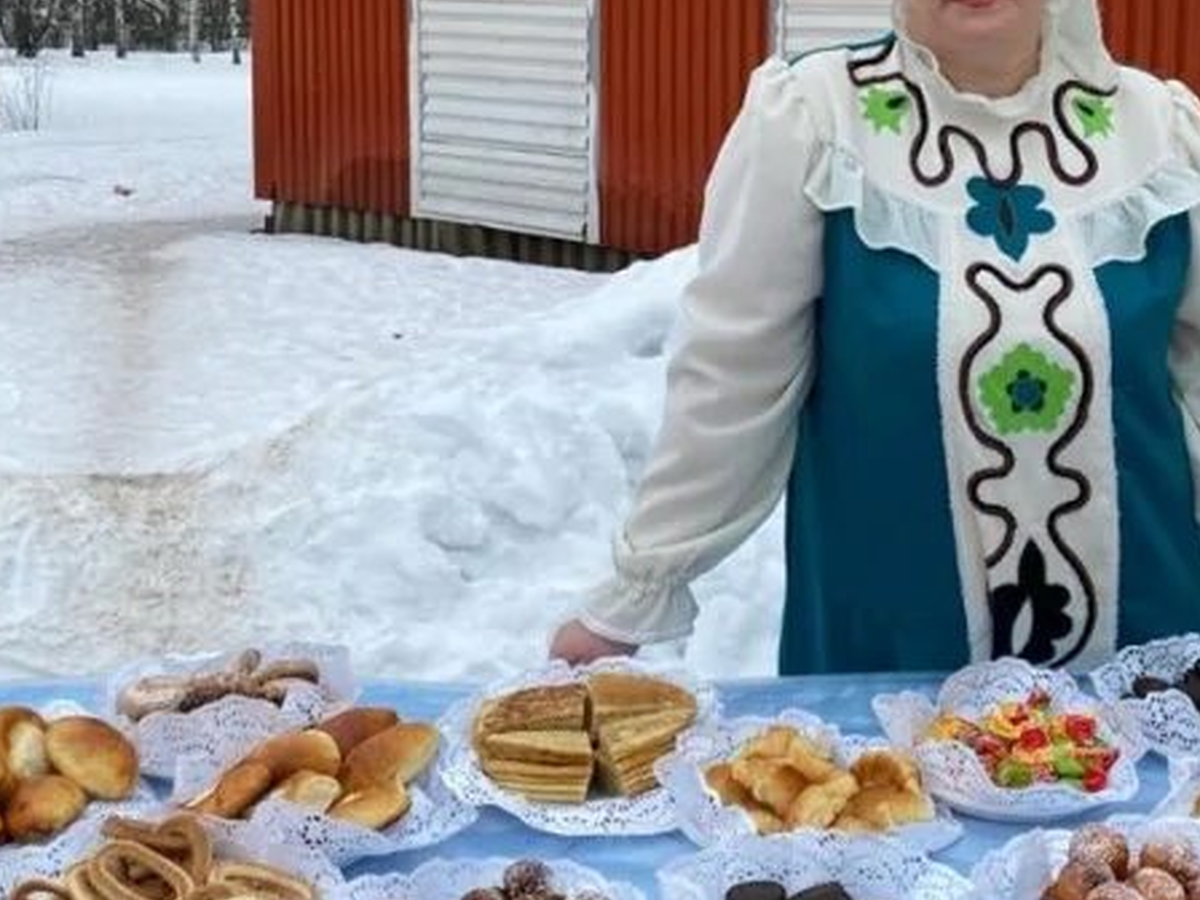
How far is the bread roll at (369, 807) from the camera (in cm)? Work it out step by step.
Edge pixels: (329, 816), (410, 799)
Real size ≈ 7.7 cm
Size in the image = √((410 − 329)² + (816 − 799)²) = 83 px
Focal length ≈ 1720 px
Distance = focal length × real size / size in the image = 1720 × 7.7 / 83 = 159.6 cm
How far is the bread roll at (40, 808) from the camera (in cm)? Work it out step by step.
Edge pixels: (3, 806), (87, 806)
Real size ≈ 7.7 cm
Size in the image = 87 − 3 = 84 px
Distance = focal length × real size / size in the image = 1720 × 7.7 / 84 = 157.7 cm
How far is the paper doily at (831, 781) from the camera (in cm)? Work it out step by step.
Edge pixels: (677, 816), (960, 826)
Real size ≈ 27.0 cm
Size in the image = √((960 − 677)² + (826 − 816)²) = 283 px
Distance = focal length × real size / size in the image = 1720 × 27.0 / 283 = 164.1 cm
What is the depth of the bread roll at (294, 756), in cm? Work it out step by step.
Edge pixels: (246, 758), (340, 751)
Real size ≈ 9.1 cm
Size in the image = √((340 − 246)² + (758 − 751)²) = 94 px
Distance = focal length × real size / size in the image = 1720 × 9.1 / 94 = 166.5 cm
